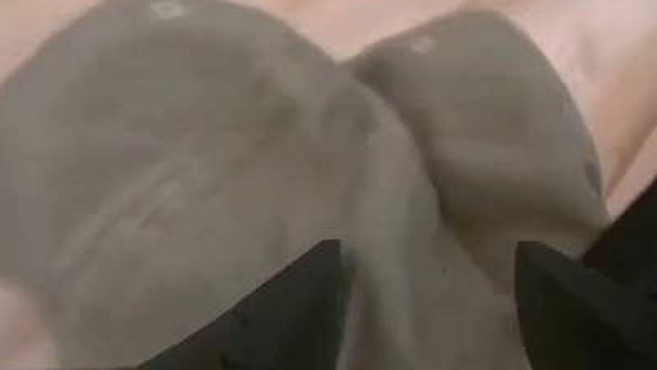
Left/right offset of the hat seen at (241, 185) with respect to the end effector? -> 0.057 m to the left to line up with the hat seen at (241, 185).
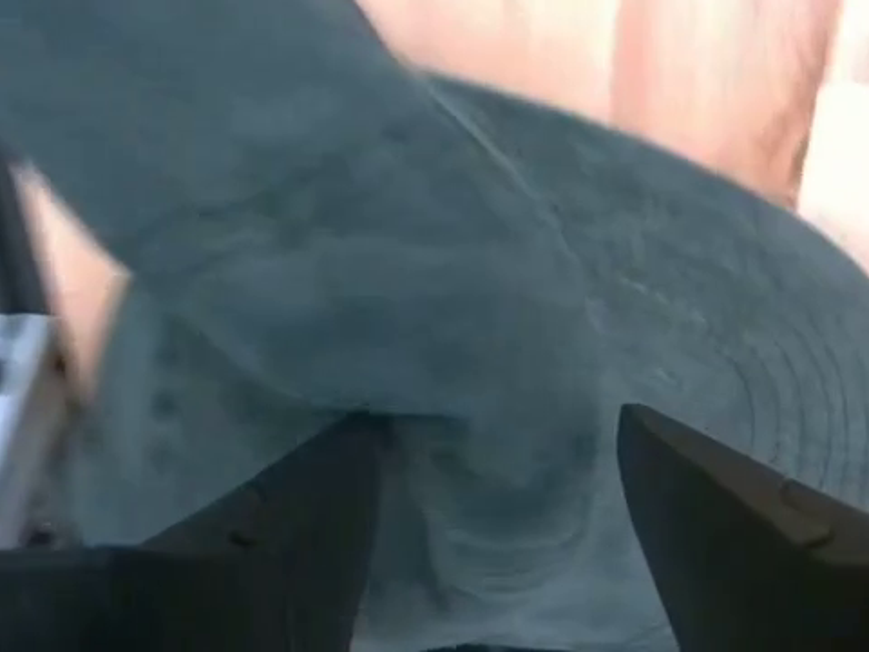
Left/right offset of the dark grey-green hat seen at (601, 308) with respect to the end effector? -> 0.025 m to the right to line up with the dark grey-green hat seen at (601, 308).
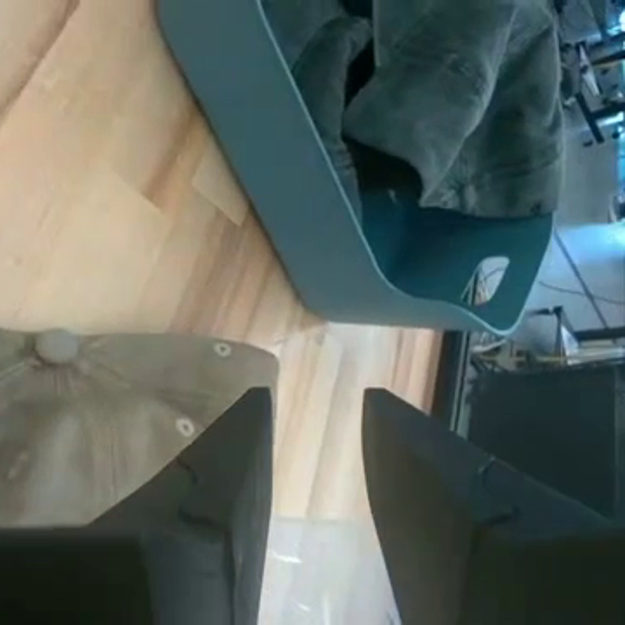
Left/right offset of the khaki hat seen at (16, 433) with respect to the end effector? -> 0.090 m to the left to line up with the khaki hat seen at (16, 433).
